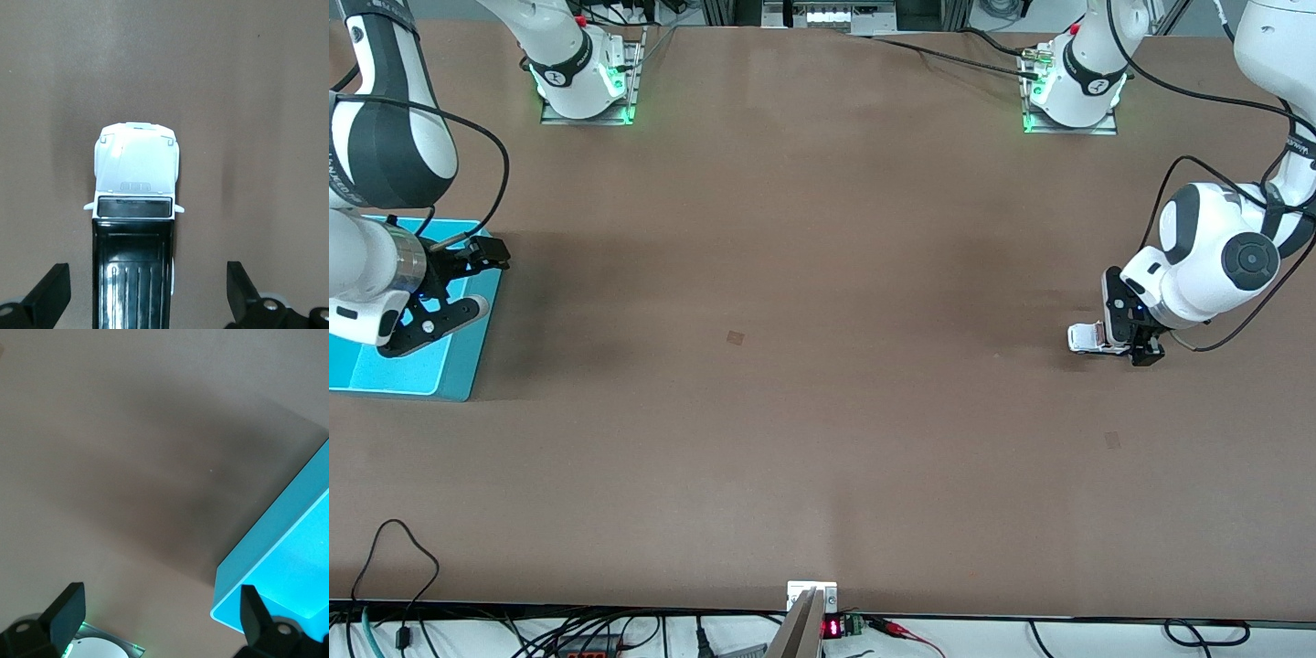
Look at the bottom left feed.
Judging by eye, the cyan plastic bin at x=318, y=555 is 17 in from the camera.
The range from the camera to point x=163, y=524 is 18 in.
Along the camera's viewing axis, point x=157, y=493 is 17 in out.
From point x=157, y=493 to the cyan plastic bin at x=318, y=555 it is 12 in.
The Euclidean distance from point x=163, y=524 to point x=58, y=500 measures 7 in.
The vector from point x=118, y=511 to point x=260, y=558 has a length of 10 in.
Along the camera's viewing axis, point x=260, y=558 is 14 in out.
